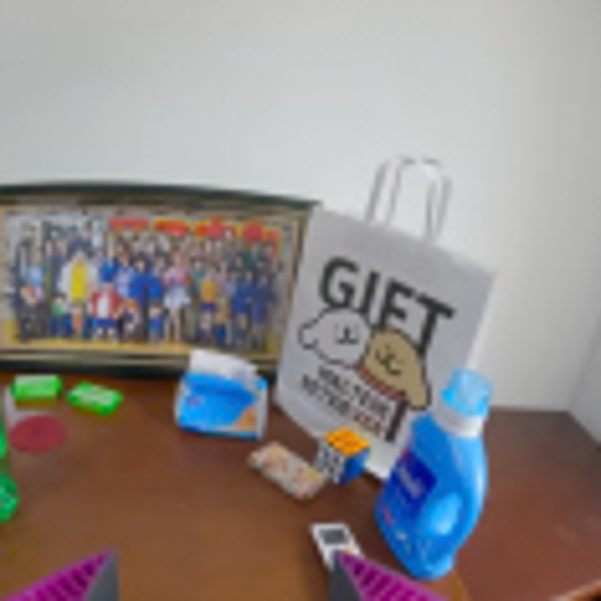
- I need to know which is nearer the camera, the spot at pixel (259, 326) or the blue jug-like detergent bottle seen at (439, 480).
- The blue jug-like detergent bottle seen at (439, 480)
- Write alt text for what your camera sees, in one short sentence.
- A gift bag with cartoon dogs stands on a brown table beside a framed group picture, a blue bottle and assorted small items.
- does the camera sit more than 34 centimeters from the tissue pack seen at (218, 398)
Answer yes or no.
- Yes
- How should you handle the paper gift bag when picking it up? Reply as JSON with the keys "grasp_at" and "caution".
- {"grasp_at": "the handles at the top", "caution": "lift gently so the paper doesn't crumple or tear"}
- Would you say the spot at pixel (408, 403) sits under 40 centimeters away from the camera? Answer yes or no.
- No
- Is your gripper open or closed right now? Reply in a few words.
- It's open.
